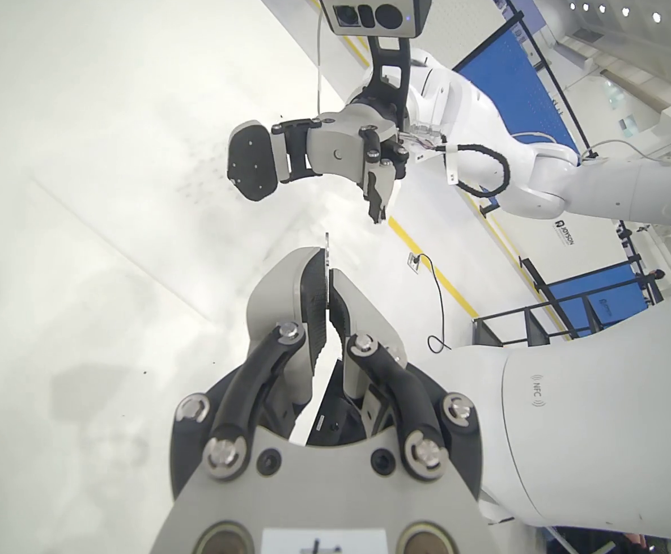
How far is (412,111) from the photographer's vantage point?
0.27 meters

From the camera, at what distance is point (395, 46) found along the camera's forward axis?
8.68 inches

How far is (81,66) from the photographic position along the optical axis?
25.2 centimetres

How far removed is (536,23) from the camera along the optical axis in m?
3.27

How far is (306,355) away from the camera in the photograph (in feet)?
0.30

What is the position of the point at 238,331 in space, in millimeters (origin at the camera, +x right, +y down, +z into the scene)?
(-104, 58, 289)

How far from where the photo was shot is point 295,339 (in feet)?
0.29

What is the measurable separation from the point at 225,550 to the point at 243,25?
0.66 metres

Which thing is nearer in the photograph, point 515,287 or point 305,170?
point 305,170

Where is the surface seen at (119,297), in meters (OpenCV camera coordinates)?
(-0.186, 0.018, 0.226)

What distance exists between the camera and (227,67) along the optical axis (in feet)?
1.28

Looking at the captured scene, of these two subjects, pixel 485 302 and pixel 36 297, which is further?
pixel 485 302

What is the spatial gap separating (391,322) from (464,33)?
2.49 m

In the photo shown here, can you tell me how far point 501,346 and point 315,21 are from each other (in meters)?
3.14

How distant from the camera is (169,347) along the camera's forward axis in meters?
0.24

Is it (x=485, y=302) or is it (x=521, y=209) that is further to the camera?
(x=485, y=302)

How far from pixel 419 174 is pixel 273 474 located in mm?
2650

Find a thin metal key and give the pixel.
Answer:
(326,250)
